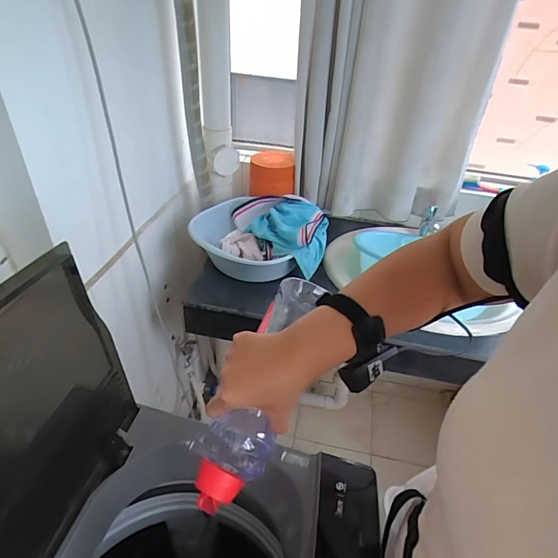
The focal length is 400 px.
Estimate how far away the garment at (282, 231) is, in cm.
100.7
